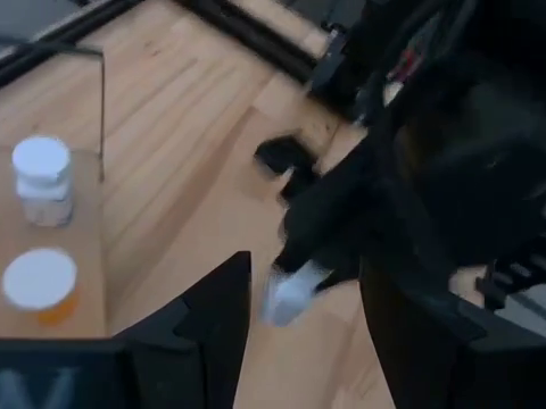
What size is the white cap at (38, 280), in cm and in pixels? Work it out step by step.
Physical size ≈ 4.6 cm
Edges: (37, 310), (41, 248)
Size in pixels = √((41 − 37)² + (310 − 248)²) = 62 px
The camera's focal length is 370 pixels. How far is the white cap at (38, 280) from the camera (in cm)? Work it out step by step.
Depth = focal length × physical size / size in pixels = 370 × 4.6 / 62 = 27.5 cm
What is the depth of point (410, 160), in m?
0.170
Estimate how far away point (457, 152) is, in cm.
15.0
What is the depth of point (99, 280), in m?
0.340
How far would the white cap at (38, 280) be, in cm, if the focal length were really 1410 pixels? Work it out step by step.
Depth = focal length × physical size / size in pixels = 1410 × 4.6 / 62 = 104.6 cm
